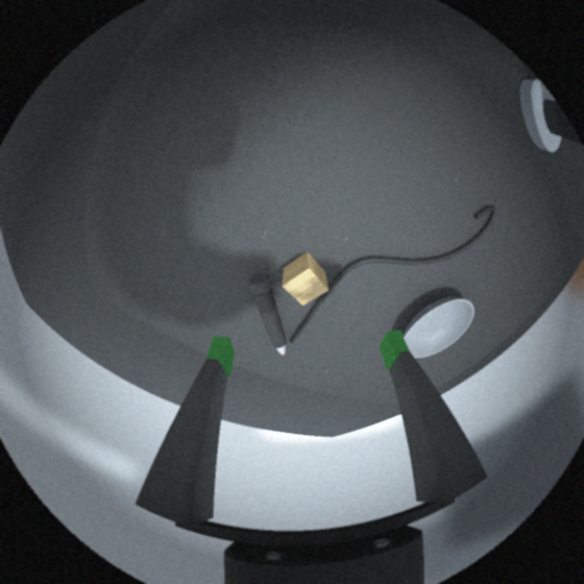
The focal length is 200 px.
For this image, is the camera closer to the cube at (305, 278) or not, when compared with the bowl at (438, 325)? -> Yes
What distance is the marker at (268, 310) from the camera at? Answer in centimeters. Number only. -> 19.0
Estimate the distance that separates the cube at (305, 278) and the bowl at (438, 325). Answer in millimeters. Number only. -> 216
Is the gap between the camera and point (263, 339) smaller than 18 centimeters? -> No
